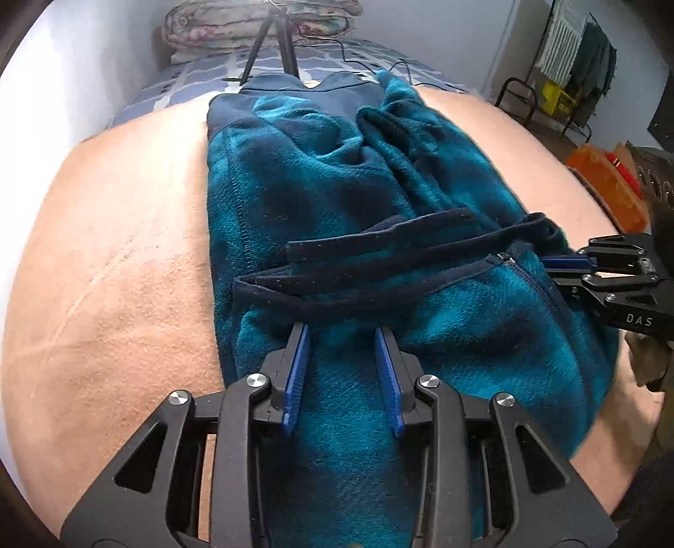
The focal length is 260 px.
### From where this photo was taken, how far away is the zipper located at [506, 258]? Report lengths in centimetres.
13.2

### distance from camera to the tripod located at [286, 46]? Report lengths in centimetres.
32.4

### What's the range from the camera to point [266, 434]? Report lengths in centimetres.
6.4

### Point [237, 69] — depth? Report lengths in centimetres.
46.8

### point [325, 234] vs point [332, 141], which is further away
point [332, 141]

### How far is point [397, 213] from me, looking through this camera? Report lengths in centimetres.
15.8

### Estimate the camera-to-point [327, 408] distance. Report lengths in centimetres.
10.3

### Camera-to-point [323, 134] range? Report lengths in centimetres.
17.7

